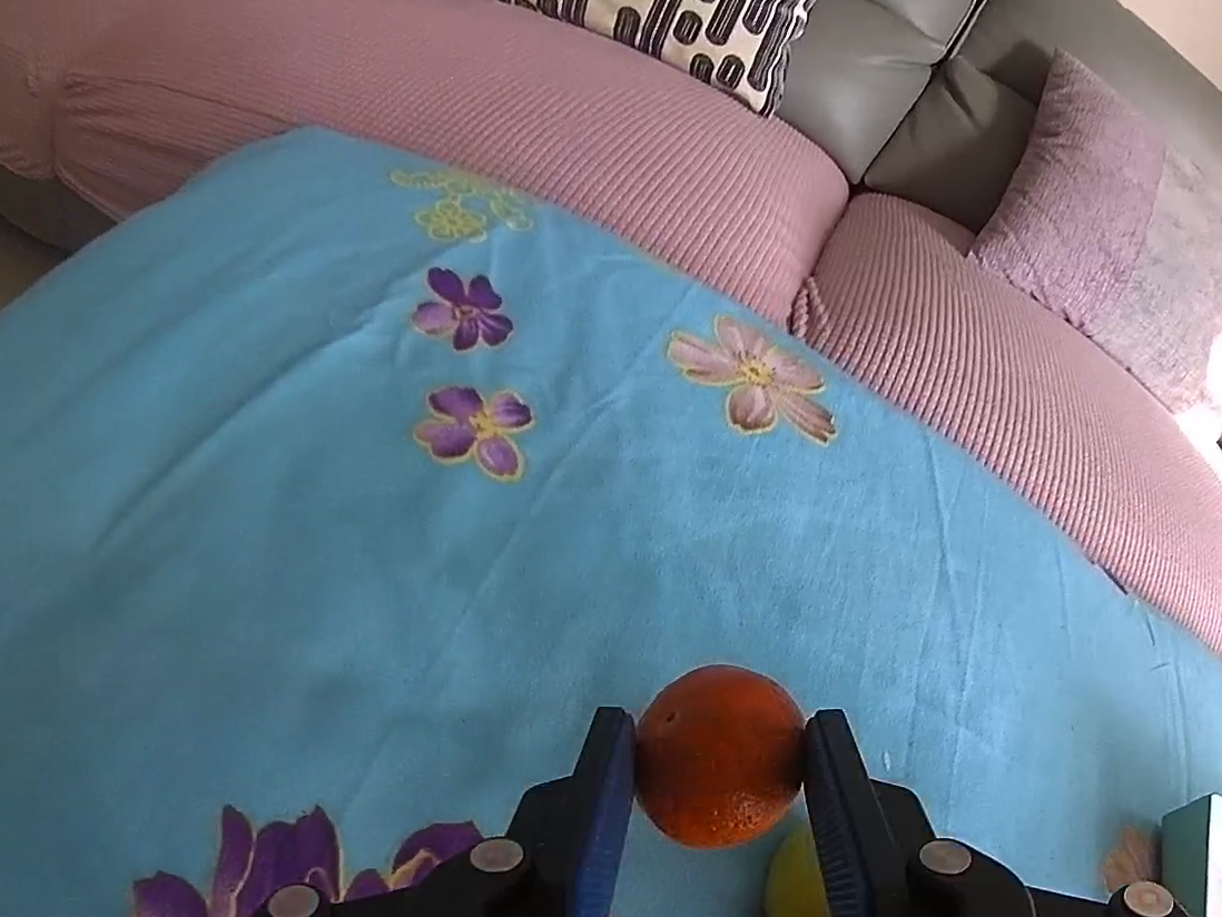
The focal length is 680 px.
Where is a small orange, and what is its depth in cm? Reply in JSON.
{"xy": [721, 739], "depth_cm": 11.7}
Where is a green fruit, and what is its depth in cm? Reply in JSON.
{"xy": [796, 905], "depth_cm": 15.8}
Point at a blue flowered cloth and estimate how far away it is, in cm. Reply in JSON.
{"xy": [283, 539], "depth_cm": 16.7}
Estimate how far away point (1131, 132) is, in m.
0.610
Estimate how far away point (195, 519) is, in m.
0.154
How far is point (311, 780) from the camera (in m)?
0.137
